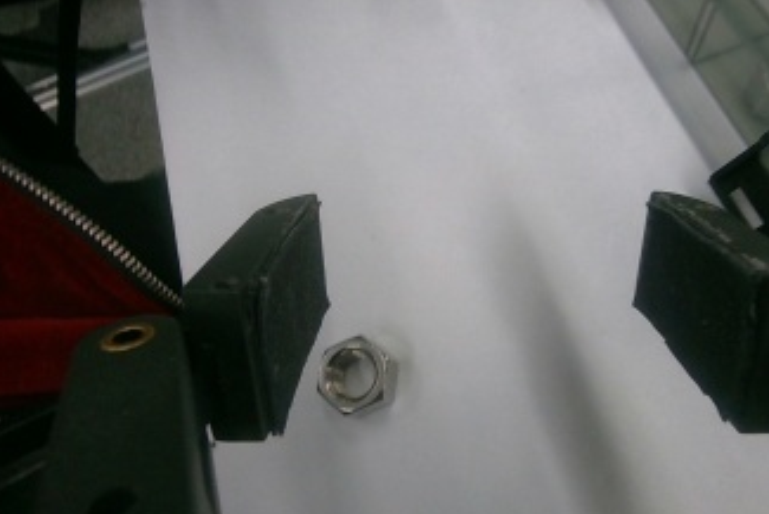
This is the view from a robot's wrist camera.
Tell me the width of the silver nut at 358,373 in the real world.
=> Roughly 2.2cm.
How far into the scene is the silver nut at 358,373, counting from the camera?
=> Somewhere near 15.8cm.
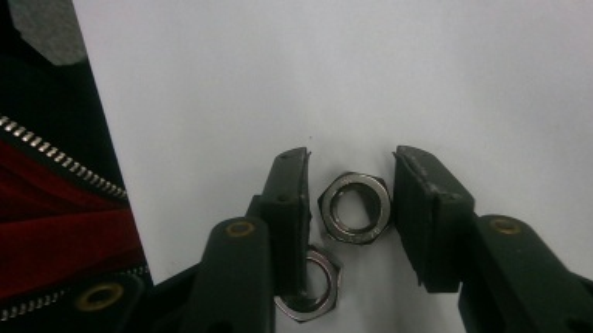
Tell me the width of the shiny steel nut at 363,183 in the real world.
=> Roughly 2.2cm.
How far into the scene is the shiny steel nut at 363,183, counting from the camera?
=> Somewhere near 9.6cm.
